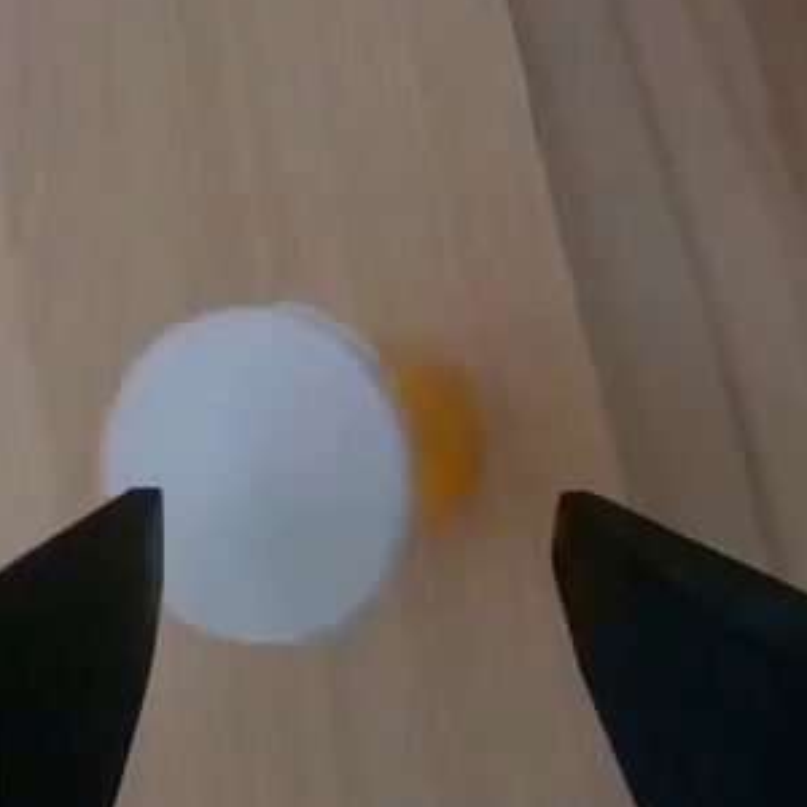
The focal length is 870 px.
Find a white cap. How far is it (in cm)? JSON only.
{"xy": [254, 420], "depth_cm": 11.2}
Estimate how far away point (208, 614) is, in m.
0.115
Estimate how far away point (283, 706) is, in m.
0.181
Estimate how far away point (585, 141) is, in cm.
20.2
